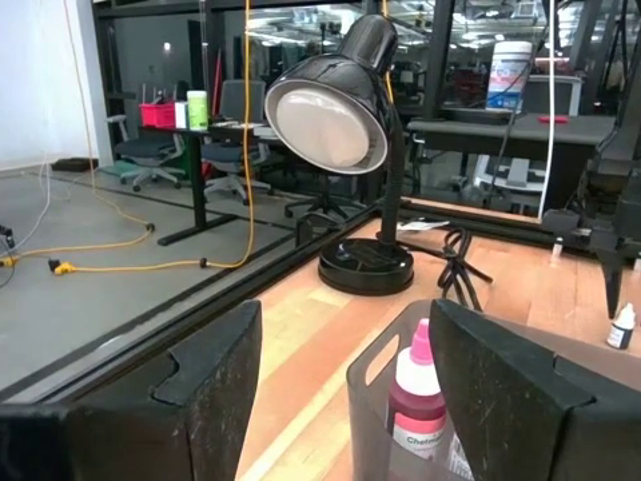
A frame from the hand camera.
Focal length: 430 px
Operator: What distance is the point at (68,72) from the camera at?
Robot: The point at (68,72) is at a depth of 414.0 cm.
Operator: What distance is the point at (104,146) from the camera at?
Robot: The point at (104,146) is at a depth of 434.2 cm.
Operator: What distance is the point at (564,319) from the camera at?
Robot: The point at (564,319) is at a depth of 49.8 cm.
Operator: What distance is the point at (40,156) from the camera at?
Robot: The point at (40,156) is at a depth of 411.2 cm.
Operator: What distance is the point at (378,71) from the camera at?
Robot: The point at (378,71) is at a depth of 42.6 cm.
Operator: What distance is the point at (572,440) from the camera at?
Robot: The point at (572,440) is at a depth of 5.8 cm.
